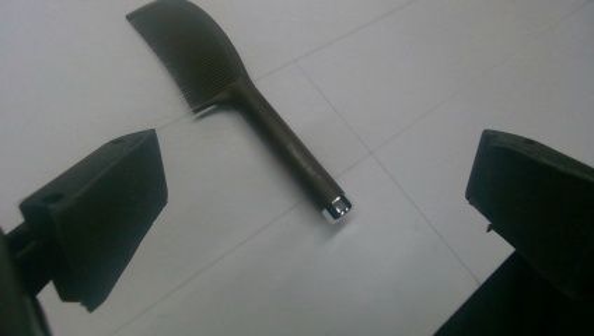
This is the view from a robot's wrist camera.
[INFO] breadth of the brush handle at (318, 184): 1.7 cm
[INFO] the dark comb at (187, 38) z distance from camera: 22.4 cm
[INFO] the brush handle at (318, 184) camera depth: 18.2 cm
